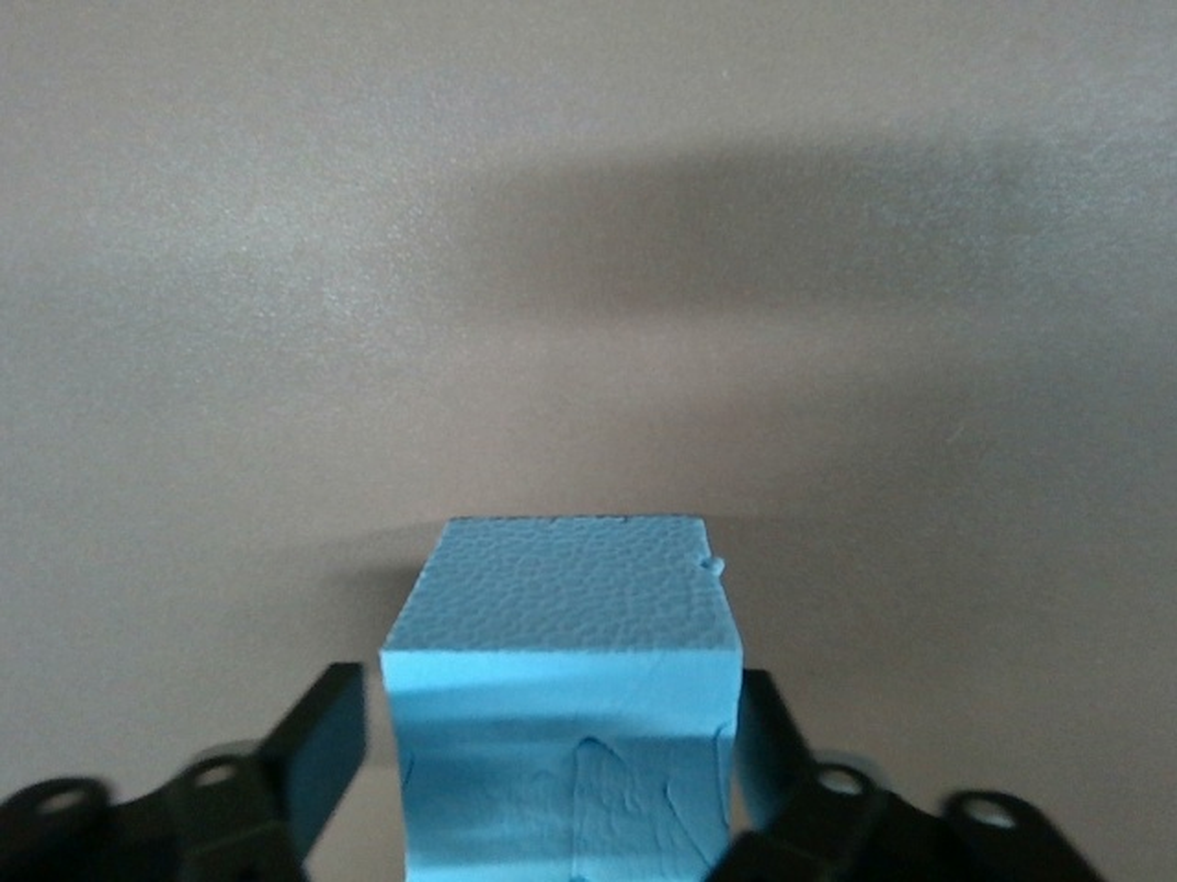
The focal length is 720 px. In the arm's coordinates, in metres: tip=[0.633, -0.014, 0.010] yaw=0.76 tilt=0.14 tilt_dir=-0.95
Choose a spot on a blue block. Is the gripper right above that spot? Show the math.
Blue block: pixel (561, 634)
Where the gripper would land: (549, 718)
Gap right in the image ~ 0.006 m
Gap up in the image ~ 0.041 m
Image right, in the arm's axes = (cos(yaw), sin(yaw)) = (cos(0.76), sin(0.76)) = (0.725, 0.689)
Image up, in the arm's axes = (-sin(yaw), cos(yaw)) = (-0.689, 0.725)
Move = gap right * image right + gap up * image up = 0.006 * (0.725, 0.689) + 0.041 * (-0.689, 0.725) = (-0.024, 0.034) m
New position = tip + move = (0.633, -0.014) + (-0.024, 0.034) = (0.609, 0.020) m
Distance to move = sqrt((-0.024)**2 + 0.034**2) = 0.042 m
Lined up (within 0.02 m)? 0.042 >= 0.02, so no
